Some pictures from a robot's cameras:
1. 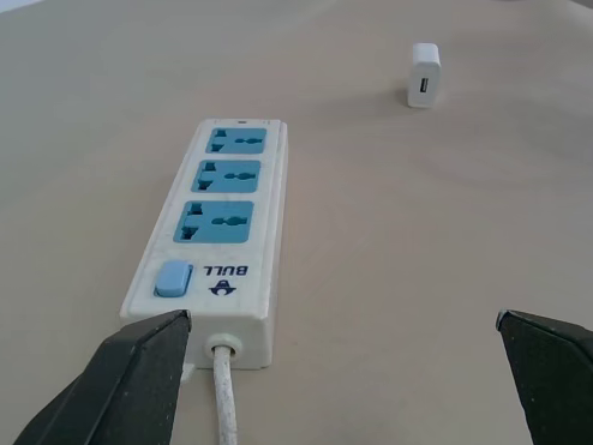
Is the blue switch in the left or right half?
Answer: Left.
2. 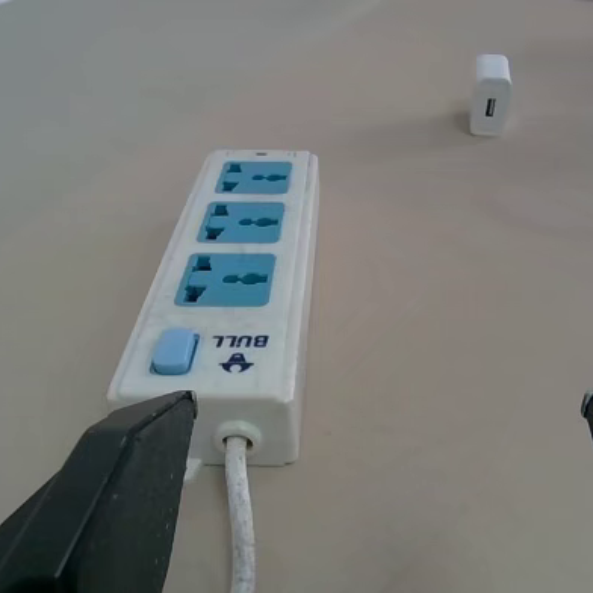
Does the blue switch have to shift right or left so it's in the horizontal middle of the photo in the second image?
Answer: Right.
